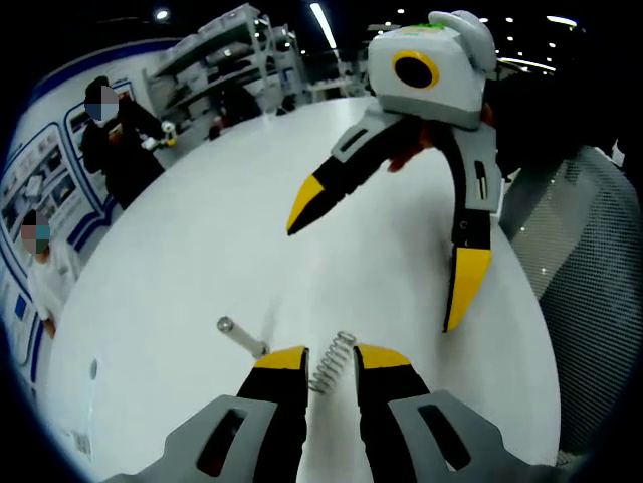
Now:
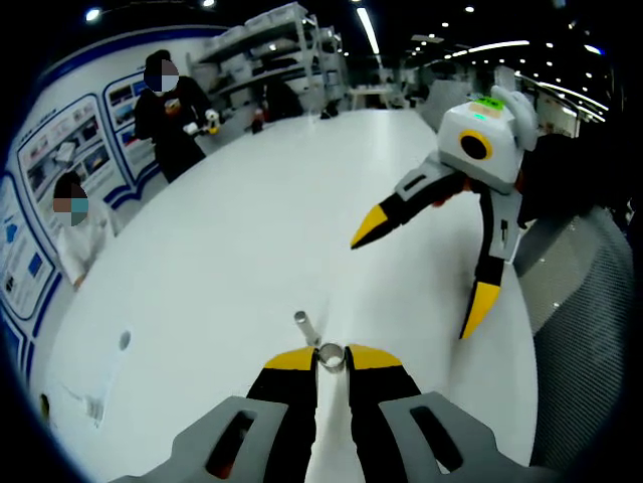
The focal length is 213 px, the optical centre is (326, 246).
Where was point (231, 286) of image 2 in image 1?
[181, 295]
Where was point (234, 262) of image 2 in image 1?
[184, 269]
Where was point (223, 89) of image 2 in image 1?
[181, 100]
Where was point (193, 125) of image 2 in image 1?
[151, 140]
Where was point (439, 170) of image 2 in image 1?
[383, 120]
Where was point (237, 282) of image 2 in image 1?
[186, 290]
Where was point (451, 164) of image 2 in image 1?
[397, 109]
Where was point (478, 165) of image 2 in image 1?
[426, 97]
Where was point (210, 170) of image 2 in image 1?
[169, 182]
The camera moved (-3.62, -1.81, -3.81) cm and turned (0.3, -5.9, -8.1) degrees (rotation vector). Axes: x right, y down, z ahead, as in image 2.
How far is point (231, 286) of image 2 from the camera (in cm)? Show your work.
Match in image 1: (181, 295)
Lens distortion: too large to triangulate
Depth by eye ≈ 28.5 cm
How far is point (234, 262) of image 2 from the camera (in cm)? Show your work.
Match in image 1: (184, 269)
Lens distortion: too large to triangulate
Depth by eye ≈ 32.1 cm
